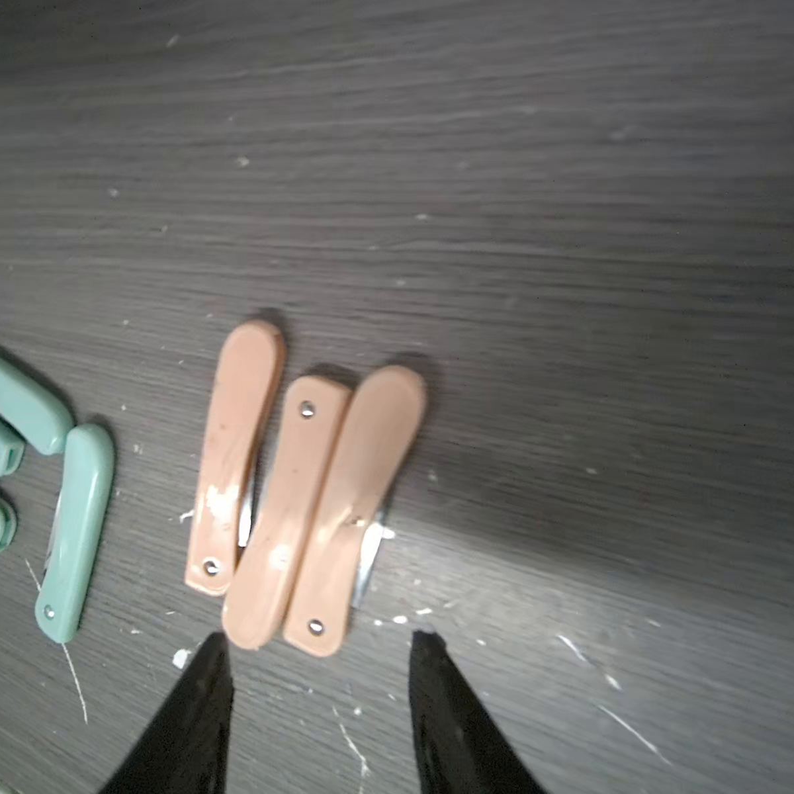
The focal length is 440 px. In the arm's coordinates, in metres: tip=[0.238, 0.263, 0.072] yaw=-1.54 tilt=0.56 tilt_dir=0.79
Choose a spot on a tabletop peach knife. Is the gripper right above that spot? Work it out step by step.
Tabletop peach knife: at (386, 406)
Going straight down, the gripper lands at: (405, 551)
Offset right in the picture ≈ -0.005 m
Offset up in the picture ≈ 0.046 m
Picture right, in the arm's axes = (cos(yaw), sin(yaw)) = (cos(-1.54), sin(-1.54)) = (0.031, -1.000)
Picture up, in the arm's axes = (-sin(yaw), cos(yaw)) = (1.000, 0.031)
Move = offset right * picture right + offset up * picture up = -0.005 * (0.031, -1.000) + 0.046 * (1.000, 0.031) = (0.046, 0.006) m
Target = tip + move = (0.238, 0.263) + (0.046, 0.006) = (0.284, 0.269) m
Length of the move = sqrt(0.046^2 + 0.006^2) = 0.046 m
Lined up (within 0.02 m)? 0.046 >= 0.02, so no
